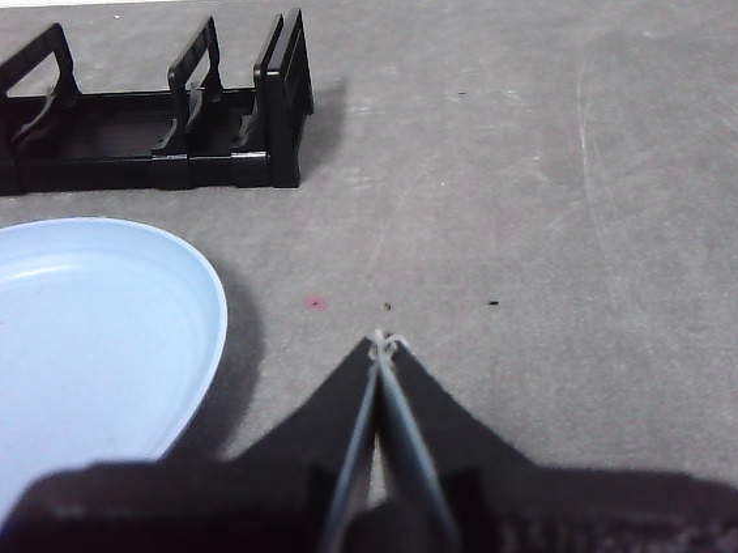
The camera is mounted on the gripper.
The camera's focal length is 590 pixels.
Q1. Please say whether the blue plate at pixel (68,344) lies to the right of the robot's hand.
A1. No

Q2. What is the forward (approach-axis) distance from the jaw tips to the blue plate at pixel (68,344)? (Unit: cm) Tell me briefly.
A2. 12.9 centimetres from the fingertips.

